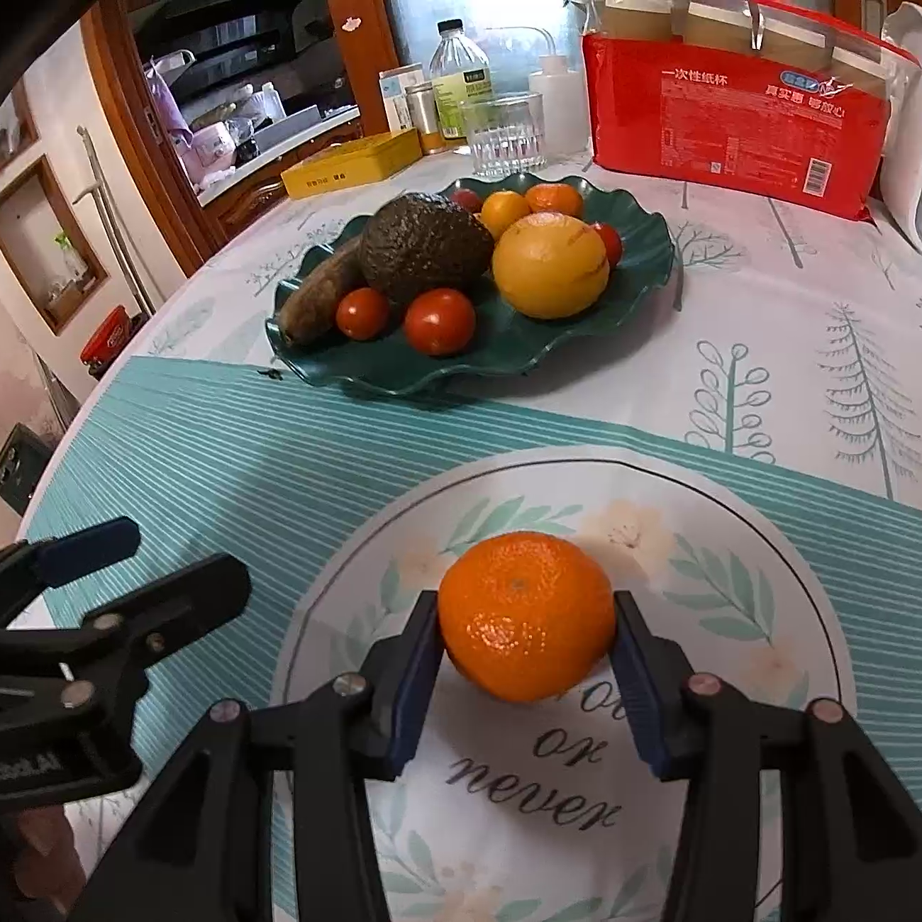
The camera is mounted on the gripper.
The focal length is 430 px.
width of the orange at pixel (525, 606)? (Unit: meters) Roughly is fine. Just the number. Answer: 0.04
How far does the dark green plate lie from the point of view of this shot? (Unit: meters) Roughly is fine. Just the number. Answer: 0.19
